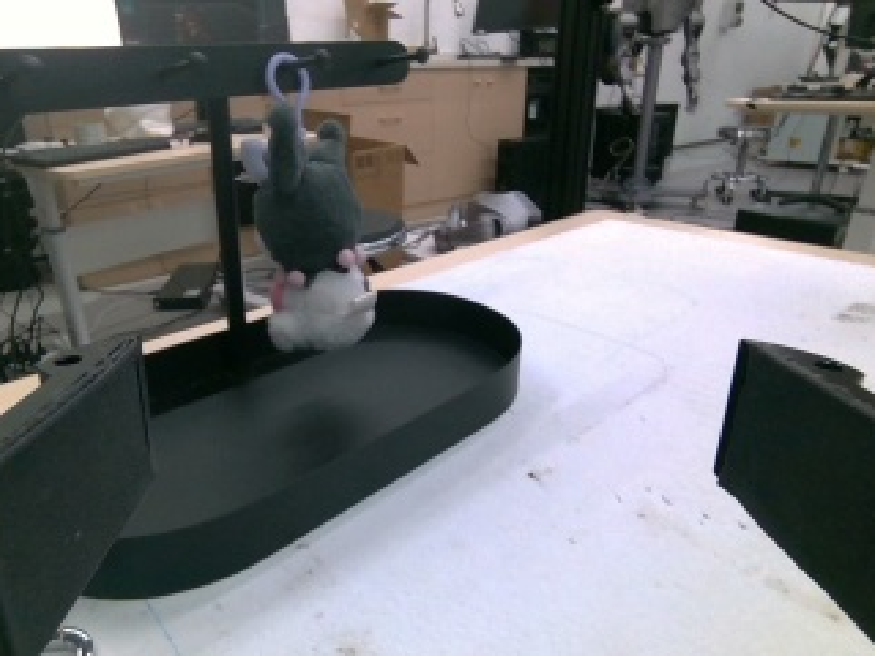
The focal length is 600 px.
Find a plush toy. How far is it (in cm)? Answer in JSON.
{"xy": [307, 211], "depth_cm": 31.7}
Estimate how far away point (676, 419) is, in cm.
32.7
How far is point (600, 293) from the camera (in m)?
0.508
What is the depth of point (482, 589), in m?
0.225
